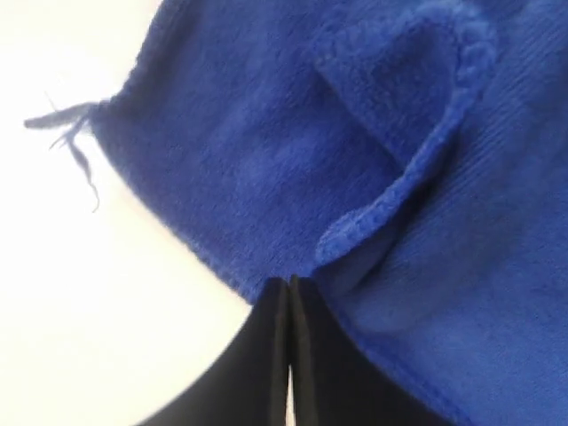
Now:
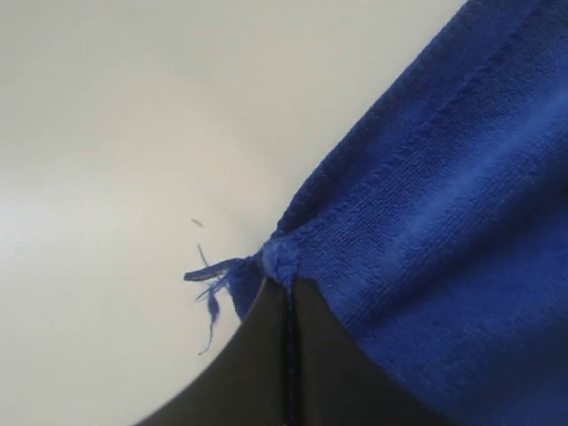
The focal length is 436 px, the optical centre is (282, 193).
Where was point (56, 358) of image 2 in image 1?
out of view
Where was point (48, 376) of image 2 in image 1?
out of view
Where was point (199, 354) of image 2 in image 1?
[94, 212]
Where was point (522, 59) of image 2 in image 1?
out of view
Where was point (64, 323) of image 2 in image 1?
out of view
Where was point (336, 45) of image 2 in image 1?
out of view
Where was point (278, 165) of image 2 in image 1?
out of view
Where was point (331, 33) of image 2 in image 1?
out of view
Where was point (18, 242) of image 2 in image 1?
out of view
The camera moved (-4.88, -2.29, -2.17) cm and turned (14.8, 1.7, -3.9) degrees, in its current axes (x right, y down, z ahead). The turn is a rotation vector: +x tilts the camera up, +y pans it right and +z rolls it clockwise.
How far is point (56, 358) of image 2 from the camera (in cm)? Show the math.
Same point in image 1: out of view, so can't triangulate
Estimated depth ≈ 22.1 cm
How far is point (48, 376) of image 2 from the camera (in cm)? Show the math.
Same point in image 1: out of view, so can't triangulate
Estimated depth ≈ 22.2 cm
